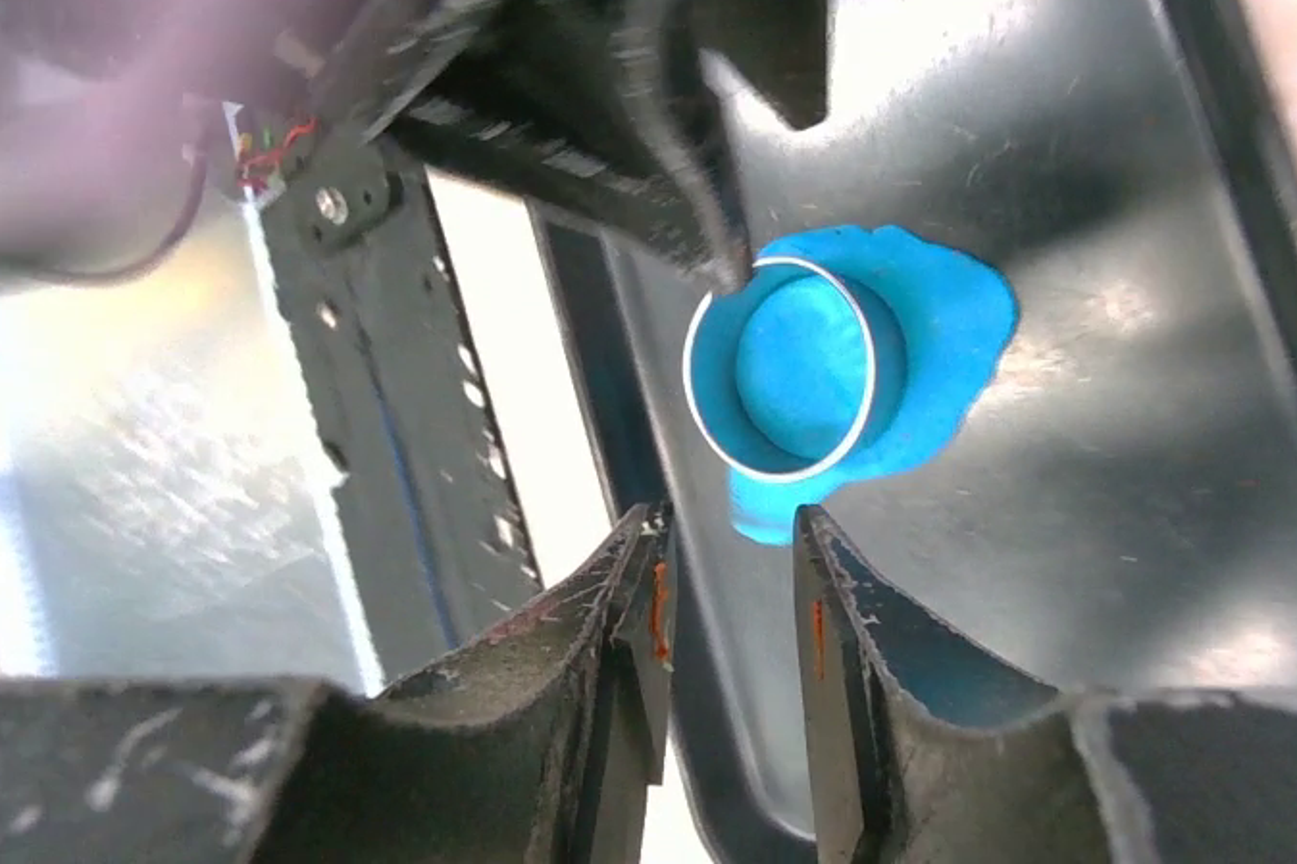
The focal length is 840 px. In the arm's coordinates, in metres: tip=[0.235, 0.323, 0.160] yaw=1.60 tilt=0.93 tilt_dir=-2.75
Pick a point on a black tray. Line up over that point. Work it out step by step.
Black tray: pixel (1145, 528)
Where the gripper would land: (923, 461)
Gap right in the image ≈ 0.068 m
Gap up in the image ≈ -0.017 m
Image right, in the arm's axes = (cos(yaw), sin(yaw)) = (cos(1.60), sin(1.60)) = (-0.029, 1.000)
Image up, in the arm's axes = (-sin(yaw), cos(yaw)) = (-1.000, -0.029)
Move = gap right · image right + gap up · image up = 0.068 · (-0.029, 1.000) + (-0.017) · (-1.000, -0.029) = (0.015, 0.068) m
Goal = tip + move = (0.235, 0.323) + (0.015, 0.068) = (0.250, 0.391) m
Length of the move = √(0.015² + 0.068²) = 0.070 m
Already lined up (within 0.02 m)? 0.070 ≥ 0.02, so no
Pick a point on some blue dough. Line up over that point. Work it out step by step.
Blue dough: pixel (947, 295)
Where the gripper would land: (923, 461)
Gap right in the image ≈ 0.009 m
Gap up in the image ≈ 0.055 m
Image right, in the arm's axes = (cos(yaw), sin(yaw)) = (cos(1.60), sin(1.60)) = (-0.029, 1.000)
Image up, in the arm's axes = (-sin(yaw), cos(yaw)) = (-1.000, -0.029)
Move = gap right · image right + gap up · image up = 0.009 · (-0.029, 1.000) + 0.055 · (-1.000, -0.029) = (-0.055, 0.007) m
Goal = tip + move = (0.235, 0.323) + (-0.055, 0.007) = (0.180, 0.330) m
Length of the move = √((-0.055)² + 0.007²) = 0.055 m
Already lined up (within 0.02 m)? 0.055 ≥ 0.02, so no
